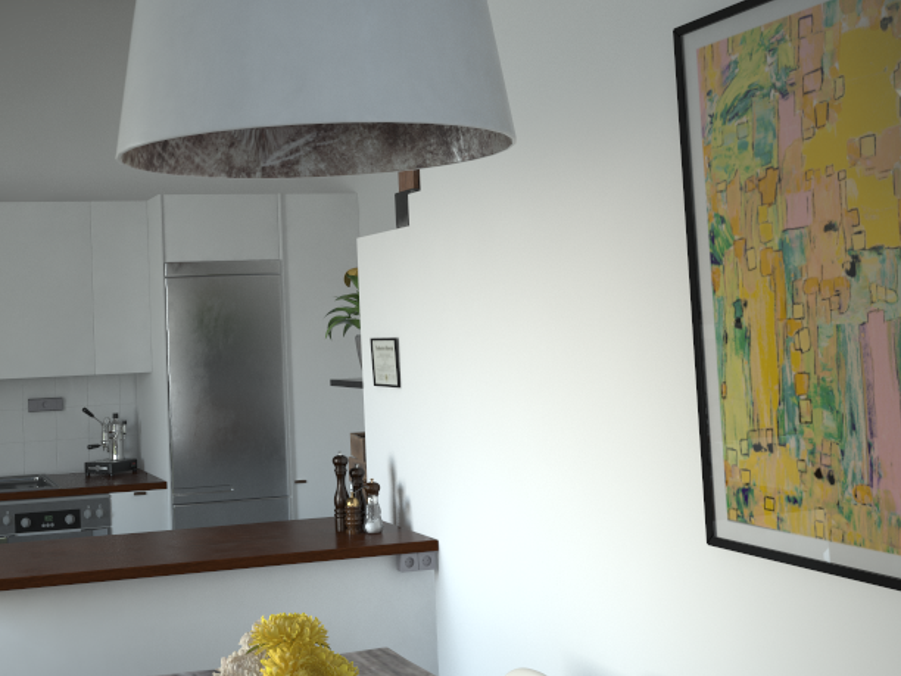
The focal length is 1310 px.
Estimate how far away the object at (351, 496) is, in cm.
475.9
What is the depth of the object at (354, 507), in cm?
467.3
